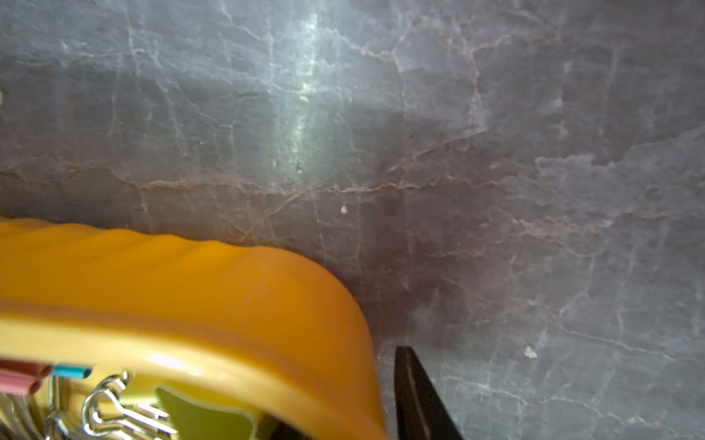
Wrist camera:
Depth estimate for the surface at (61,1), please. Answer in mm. 90mm
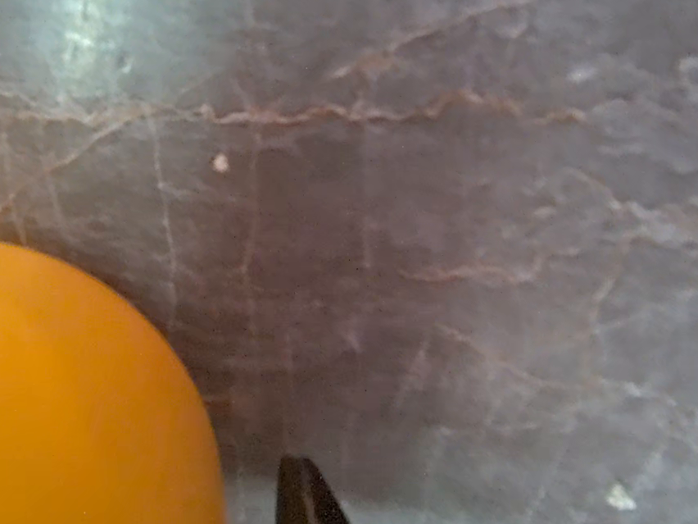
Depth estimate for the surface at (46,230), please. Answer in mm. 84mm
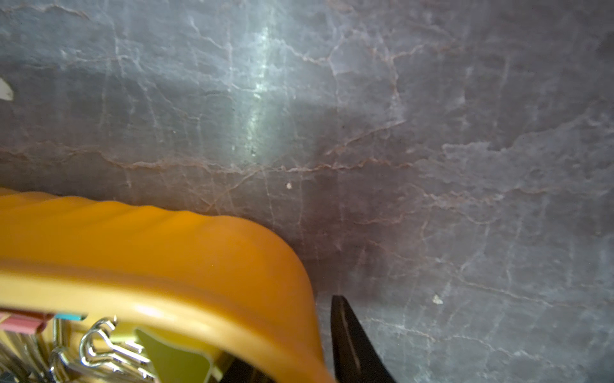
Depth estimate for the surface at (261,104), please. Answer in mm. 92mm
